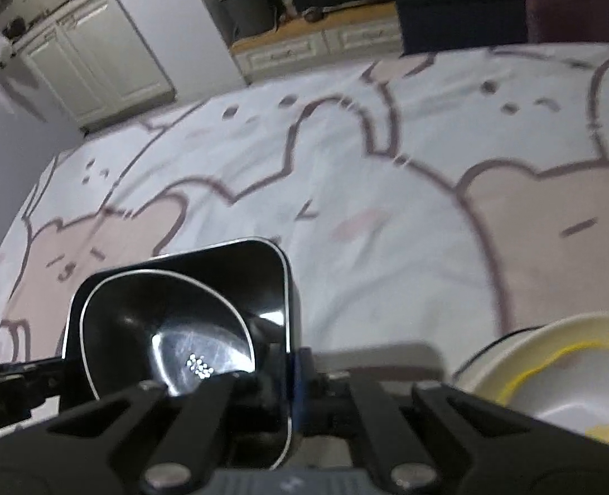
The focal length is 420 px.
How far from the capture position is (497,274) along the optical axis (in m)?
0.29

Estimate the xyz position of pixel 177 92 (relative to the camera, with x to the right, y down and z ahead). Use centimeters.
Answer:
(-76.2, -94.3, 230.4)

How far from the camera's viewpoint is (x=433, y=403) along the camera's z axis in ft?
0.26

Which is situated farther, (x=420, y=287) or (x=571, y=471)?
(x=420, y=287)

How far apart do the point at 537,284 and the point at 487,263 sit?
0.146 ft

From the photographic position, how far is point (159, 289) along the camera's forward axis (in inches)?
7.43

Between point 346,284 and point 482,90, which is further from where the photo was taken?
point 482,90

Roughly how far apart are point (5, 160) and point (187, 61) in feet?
4.84

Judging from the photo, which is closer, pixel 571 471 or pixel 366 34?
pixel 571 471

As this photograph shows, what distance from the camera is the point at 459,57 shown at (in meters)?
0.47

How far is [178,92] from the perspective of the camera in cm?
231.2

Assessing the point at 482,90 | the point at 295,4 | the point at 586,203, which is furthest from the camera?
the point at 295,4

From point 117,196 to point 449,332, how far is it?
1.537 ft

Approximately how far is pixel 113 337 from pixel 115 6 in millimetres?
2342

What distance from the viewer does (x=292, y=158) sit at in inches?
17.85

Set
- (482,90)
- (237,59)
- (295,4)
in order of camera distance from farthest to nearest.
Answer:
(237,59)
(295,4)
(482,90)

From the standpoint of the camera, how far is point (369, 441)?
6.8 cm

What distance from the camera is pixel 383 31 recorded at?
6.075 feet

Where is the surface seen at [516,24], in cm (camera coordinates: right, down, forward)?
(58.8, -61.8, 91.6)

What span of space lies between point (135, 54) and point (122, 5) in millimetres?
347

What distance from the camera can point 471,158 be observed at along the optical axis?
371 millimetres

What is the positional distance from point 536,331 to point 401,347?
0.11 m

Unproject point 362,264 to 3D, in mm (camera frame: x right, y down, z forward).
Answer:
(48, 14, 342)
